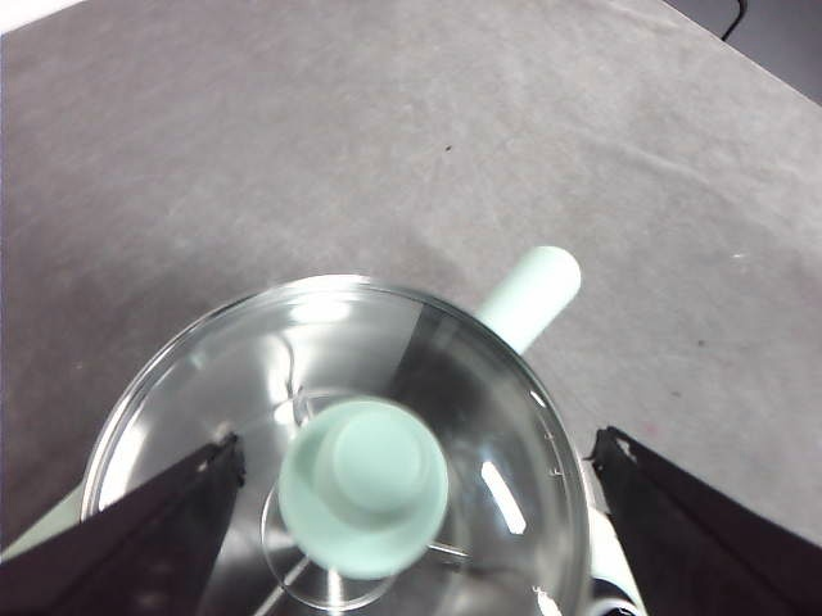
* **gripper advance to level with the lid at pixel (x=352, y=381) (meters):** 0.09
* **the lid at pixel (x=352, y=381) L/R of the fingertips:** left
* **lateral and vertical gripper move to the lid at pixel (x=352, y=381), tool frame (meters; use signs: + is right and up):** -0.03, -0.03
